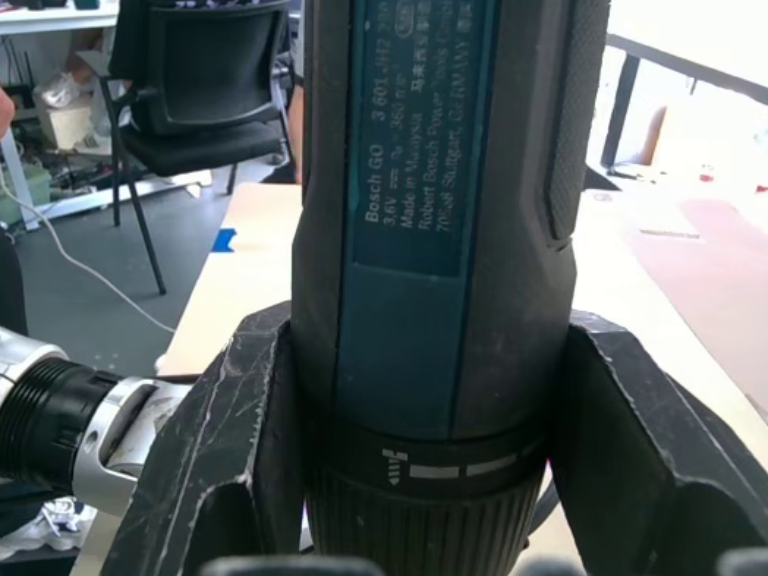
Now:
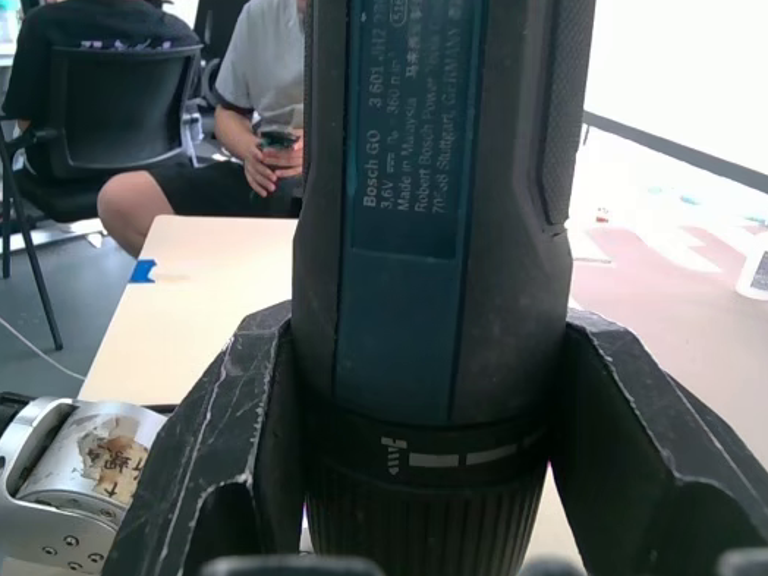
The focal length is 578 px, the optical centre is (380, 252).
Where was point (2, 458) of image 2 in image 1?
[95, 432]
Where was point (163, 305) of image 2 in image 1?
[242, 273]
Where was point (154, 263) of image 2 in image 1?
[234, 232]
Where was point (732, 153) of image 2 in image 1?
out of view
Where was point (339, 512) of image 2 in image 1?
on the gripper
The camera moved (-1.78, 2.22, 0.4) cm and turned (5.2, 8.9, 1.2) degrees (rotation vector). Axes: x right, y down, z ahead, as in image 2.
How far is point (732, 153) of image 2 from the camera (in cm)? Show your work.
Same point in image 1: out of view, so can't triangulate
Depth ≈ 100.0 cm
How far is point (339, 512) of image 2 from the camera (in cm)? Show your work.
Same point in image 1: it moves with the camera, so can't triangulate
Depth ≈ 8.1 cm
